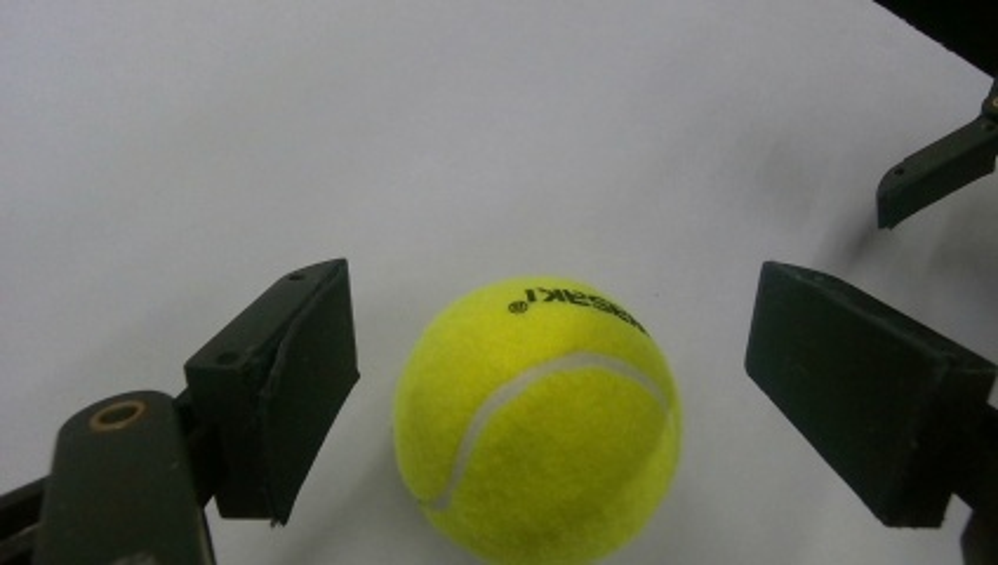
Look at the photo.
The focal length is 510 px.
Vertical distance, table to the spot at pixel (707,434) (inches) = 0.0
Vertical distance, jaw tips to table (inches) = 2.3
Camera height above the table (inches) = 6.1
